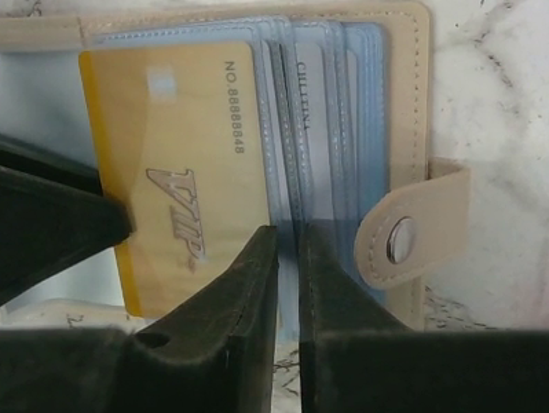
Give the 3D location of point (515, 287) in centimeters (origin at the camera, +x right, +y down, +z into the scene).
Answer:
(6.7, 2.2, 14.8)

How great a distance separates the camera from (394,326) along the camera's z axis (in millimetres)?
80

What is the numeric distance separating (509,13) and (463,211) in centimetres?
5.2

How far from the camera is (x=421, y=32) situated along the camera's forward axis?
13.3 centimetres

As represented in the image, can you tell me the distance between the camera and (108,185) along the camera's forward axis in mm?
166

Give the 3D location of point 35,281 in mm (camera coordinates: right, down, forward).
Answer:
(-66, 21, 156)

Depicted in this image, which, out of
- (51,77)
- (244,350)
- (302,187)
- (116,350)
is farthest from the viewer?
(51,77)

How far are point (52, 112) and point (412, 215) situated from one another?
118 millimetres

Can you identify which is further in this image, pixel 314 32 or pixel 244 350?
pixel 314 32

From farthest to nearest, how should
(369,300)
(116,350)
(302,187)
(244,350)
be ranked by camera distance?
(302,187), (369,300), (244,350), (116,350)

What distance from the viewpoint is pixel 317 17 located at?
5.54 inches

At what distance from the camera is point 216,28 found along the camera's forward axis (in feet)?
0.45

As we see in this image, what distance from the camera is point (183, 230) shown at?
0.16 meters

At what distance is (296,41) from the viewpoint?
0.13m

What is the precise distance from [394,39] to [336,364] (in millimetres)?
118

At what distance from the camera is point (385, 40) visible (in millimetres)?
135

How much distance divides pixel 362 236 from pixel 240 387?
0.07 m

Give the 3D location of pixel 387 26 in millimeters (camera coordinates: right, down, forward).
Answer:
(29, -47, 135)

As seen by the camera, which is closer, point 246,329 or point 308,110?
point 246,329

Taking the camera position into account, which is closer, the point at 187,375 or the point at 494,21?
the point at 187,375

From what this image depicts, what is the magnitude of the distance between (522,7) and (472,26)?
0.01 meters

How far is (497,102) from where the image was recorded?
13.3 centimetres

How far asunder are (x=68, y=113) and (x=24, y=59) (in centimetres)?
2.2
